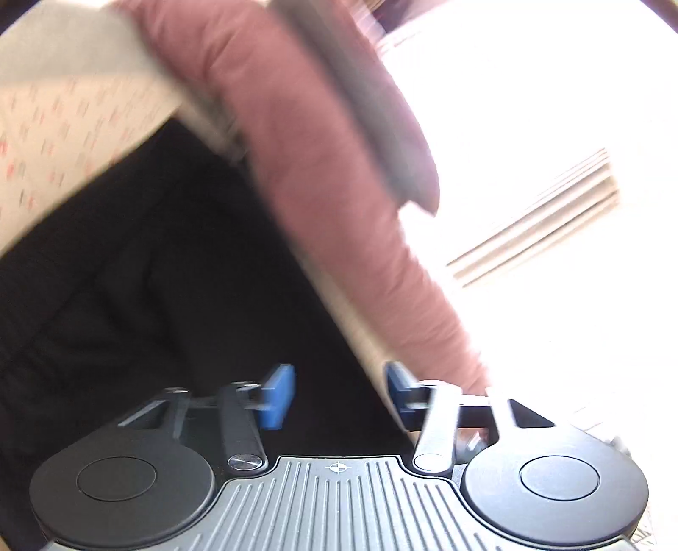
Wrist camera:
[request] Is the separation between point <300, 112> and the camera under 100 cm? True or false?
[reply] True
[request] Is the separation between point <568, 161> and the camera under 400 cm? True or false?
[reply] True
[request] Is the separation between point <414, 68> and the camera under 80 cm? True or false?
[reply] False
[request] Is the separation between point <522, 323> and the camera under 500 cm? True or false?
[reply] True
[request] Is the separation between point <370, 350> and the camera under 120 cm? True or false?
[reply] True
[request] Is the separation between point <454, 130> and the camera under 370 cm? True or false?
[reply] True
